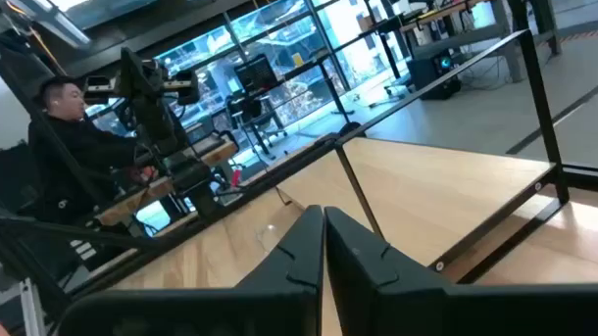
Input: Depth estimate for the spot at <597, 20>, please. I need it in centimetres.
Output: 331.6 centimetres.
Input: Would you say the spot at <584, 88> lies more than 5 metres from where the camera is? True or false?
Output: False.
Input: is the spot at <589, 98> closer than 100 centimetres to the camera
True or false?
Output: False.
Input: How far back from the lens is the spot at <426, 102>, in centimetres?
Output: 368.4 centimetres.
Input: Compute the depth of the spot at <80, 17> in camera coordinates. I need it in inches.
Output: 143.3 inches.
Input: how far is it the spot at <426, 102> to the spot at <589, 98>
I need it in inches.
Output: 65.2 inches.
